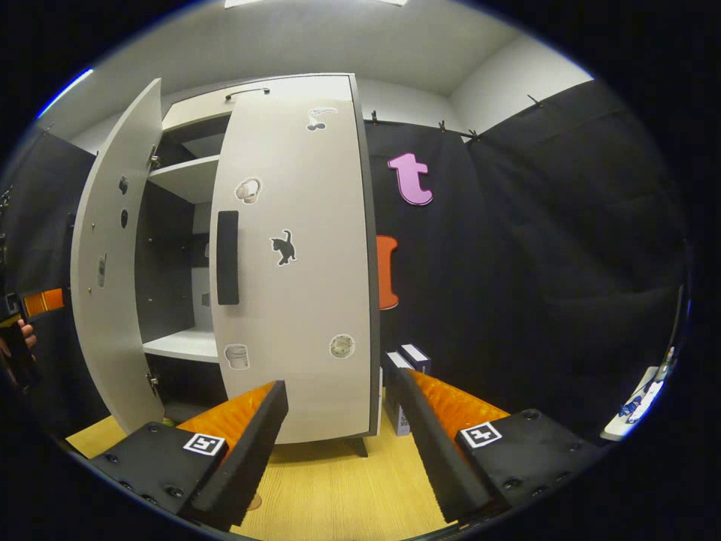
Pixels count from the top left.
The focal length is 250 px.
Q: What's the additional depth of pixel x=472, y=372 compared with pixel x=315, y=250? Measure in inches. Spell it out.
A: Twenty-six inches
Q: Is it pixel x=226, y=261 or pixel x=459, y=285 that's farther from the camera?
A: Pixel x=459, y=285
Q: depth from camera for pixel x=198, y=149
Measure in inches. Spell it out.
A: Twenty-one inches
